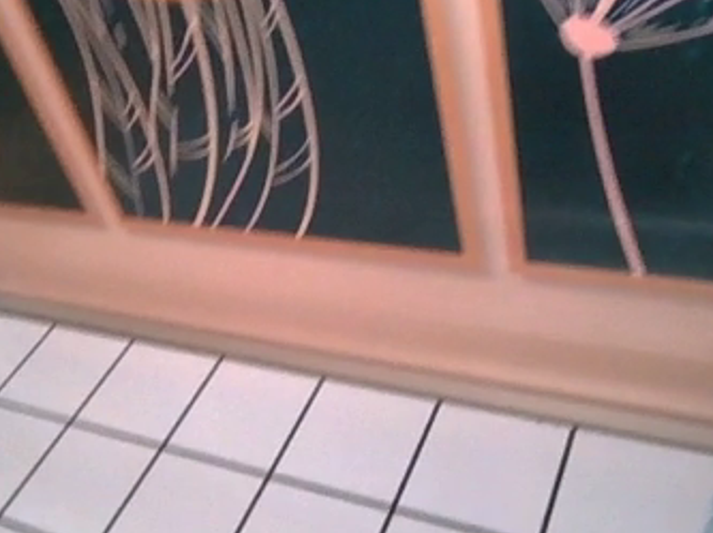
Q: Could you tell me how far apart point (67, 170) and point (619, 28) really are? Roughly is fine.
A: 47 cm.
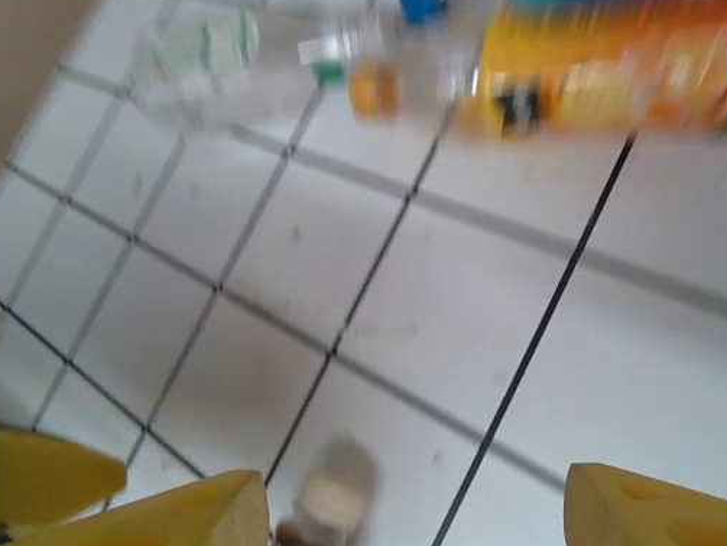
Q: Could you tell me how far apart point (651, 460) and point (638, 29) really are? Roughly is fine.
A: 18 cm.
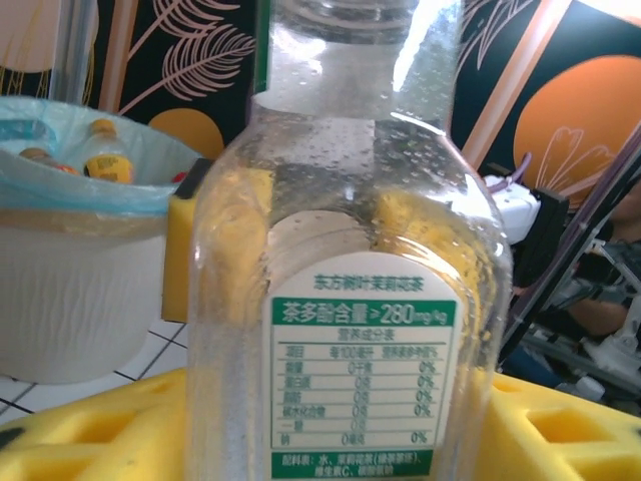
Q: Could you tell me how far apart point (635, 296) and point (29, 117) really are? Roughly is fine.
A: 148 cm.
